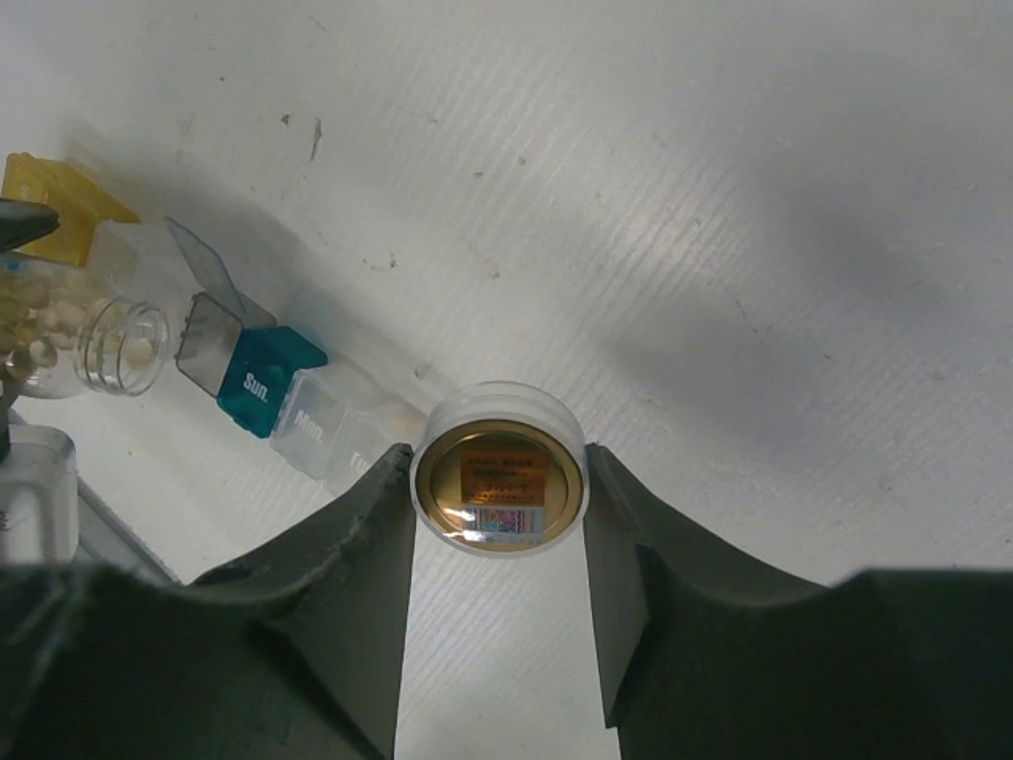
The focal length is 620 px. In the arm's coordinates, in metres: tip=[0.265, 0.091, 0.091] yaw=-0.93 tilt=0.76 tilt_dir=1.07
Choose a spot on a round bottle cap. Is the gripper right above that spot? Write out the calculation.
Round bottle cap: pixel (499, 459)
Where the gripper would land: (503, 457)
Error right in the picture ≈ 0.005 m
Error up in the picture ≈ 0.005 m
Picture right, in the arm's axes = (cos(yaw), sin(yaw)) = (cos(-0.93), sin(-0.93)) = (0.598, -0.802)
Picture up, in the arm's axes = (-sin(yaw), cos(yaw)) = (0.802, 0.598)
Move = error right · picture right + error up · picture up = 0.005 · (0.598, -0.802) + 0.005 · (0.802, 0.598) = (0.007, -0.001) m
New position = tip + move = (0.265, 0.091) + (0.007, -0.001) = (0.272, 0.090) m
Distance to move = √(0.007² + (-0.001)²) = 0.007 m
Lined up (within 0.02 m)? 0.007 < 0.02, so yes
